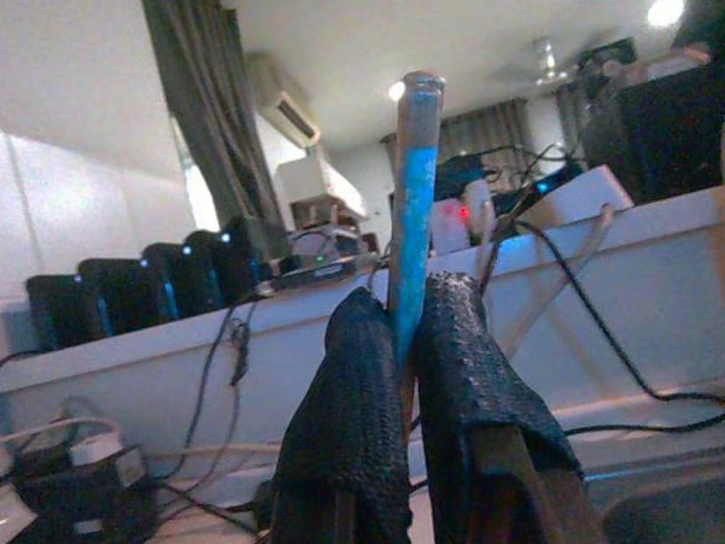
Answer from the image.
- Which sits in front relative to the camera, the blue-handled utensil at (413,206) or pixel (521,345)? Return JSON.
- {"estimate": "blue-handled utensil at (413,206)"}
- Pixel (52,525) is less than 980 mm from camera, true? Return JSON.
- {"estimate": true}
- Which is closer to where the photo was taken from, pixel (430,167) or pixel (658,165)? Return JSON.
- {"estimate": "pixel (430,167)"}
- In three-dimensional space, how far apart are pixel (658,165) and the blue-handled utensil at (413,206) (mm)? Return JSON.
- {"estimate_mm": 605}
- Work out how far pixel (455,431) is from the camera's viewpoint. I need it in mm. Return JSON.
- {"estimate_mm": 62}
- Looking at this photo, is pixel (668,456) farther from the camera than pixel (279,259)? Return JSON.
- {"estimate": false}
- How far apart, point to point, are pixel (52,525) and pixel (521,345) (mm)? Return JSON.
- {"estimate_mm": 507}
